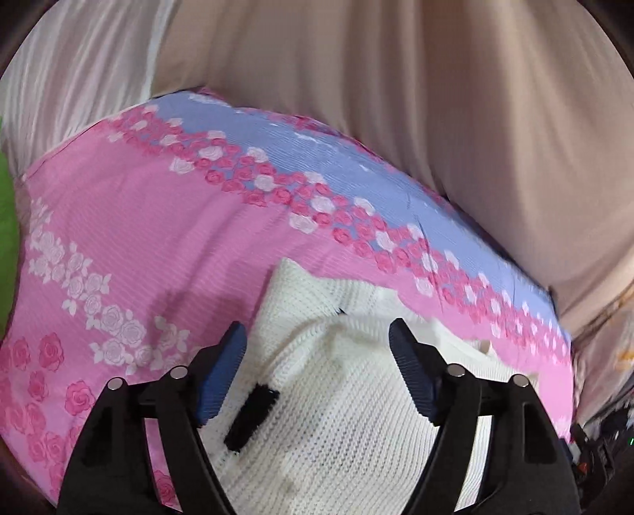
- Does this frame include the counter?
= No
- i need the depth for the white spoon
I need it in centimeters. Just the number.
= White spoon not found
- Say which is more distant from the camera: the surface at (304, 155) or the dark strip.
= surface at (304, 155)
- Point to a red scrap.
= Red scrap not visible
